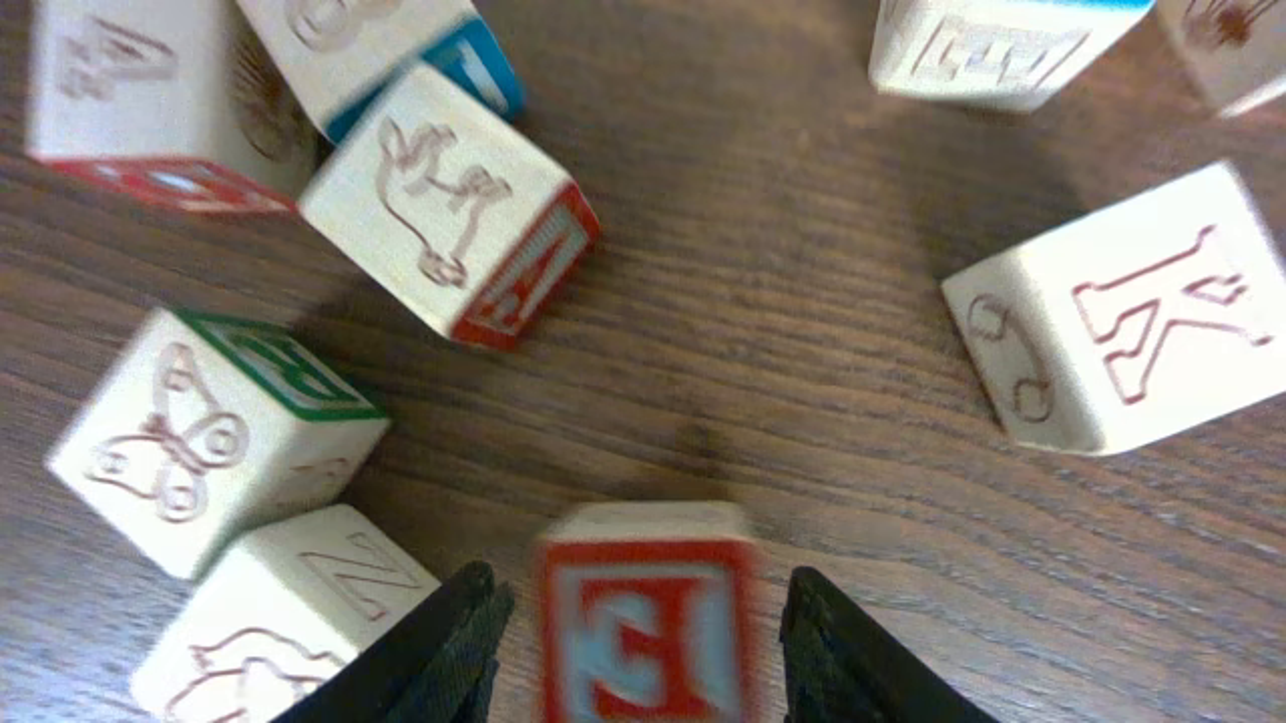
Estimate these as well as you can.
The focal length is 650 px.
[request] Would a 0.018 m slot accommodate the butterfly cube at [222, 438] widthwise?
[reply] no
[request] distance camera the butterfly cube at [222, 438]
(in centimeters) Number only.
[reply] 9.7
